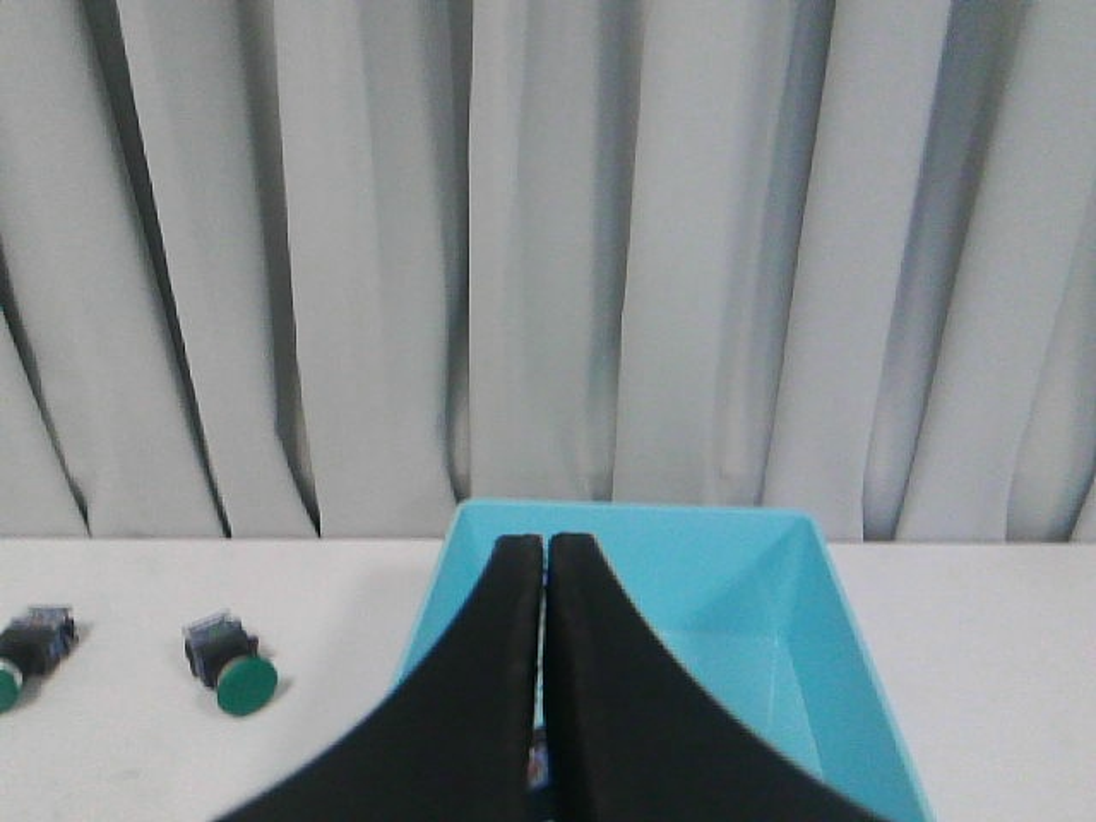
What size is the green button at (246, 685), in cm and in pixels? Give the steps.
Real size ~ 3.6 cm
Opposite edges: (246, 656), (246, 713)
Size in pixels = 713 - 656 = 57 px
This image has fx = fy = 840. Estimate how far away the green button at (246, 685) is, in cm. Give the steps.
Depth = focal length * real size / size in pixels = 840 * 3.6 / 57 = 53.1 cm
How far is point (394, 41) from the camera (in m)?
0.538
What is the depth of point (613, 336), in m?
0.645
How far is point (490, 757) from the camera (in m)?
0.064
